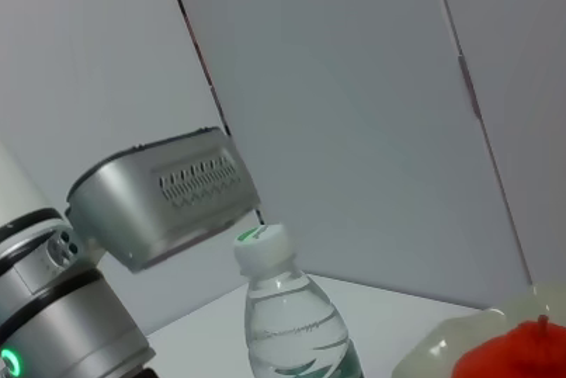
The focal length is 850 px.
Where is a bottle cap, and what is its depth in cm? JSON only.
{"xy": [264, 248], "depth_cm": 45.9}
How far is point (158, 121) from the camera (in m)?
0.945
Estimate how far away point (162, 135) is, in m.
0.948
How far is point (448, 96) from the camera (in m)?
0.633
